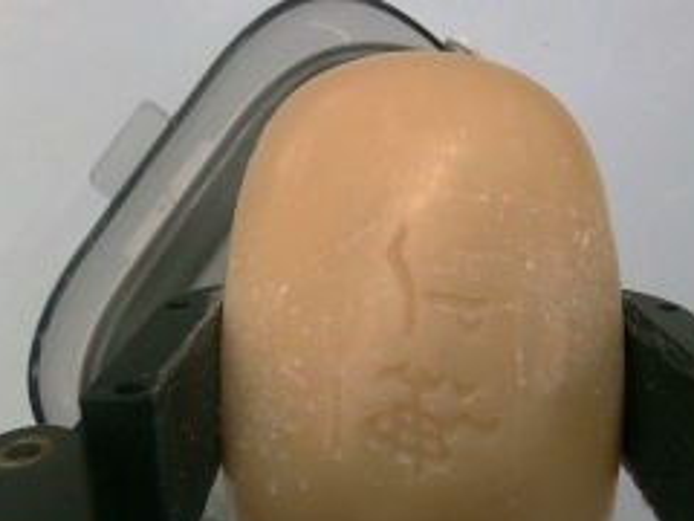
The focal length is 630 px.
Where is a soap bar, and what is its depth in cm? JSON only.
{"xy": [423, 311], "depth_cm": 7.9}
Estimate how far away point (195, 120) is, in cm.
14.6
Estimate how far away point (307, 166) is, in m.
0.086
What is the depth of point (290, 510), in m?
0.083
